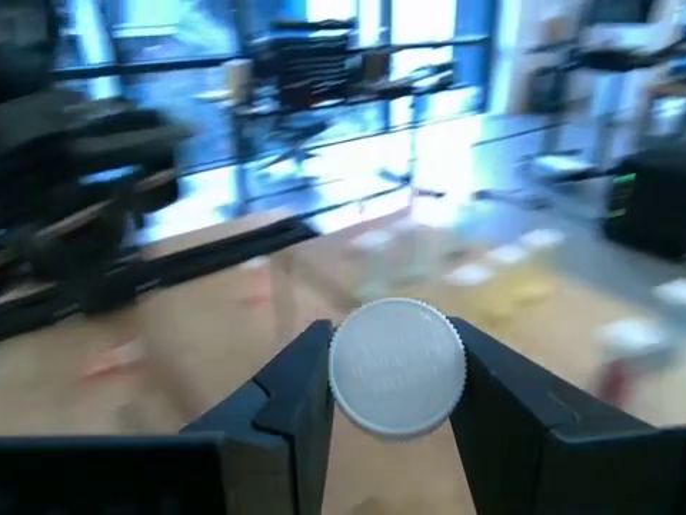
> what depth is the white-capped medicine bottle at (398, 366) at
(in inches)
3.3 in
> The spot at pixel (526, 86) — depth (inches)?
178.9 in
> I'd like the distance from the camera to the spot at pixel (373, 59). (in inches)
105.5 in
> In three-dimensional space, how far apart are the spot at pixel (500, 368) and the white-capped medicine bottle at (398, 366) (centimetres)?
1.8 cm
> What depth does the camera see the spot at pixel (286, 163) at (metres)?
3.815 m
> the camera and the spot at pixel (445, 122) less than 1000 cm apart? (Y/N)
Y
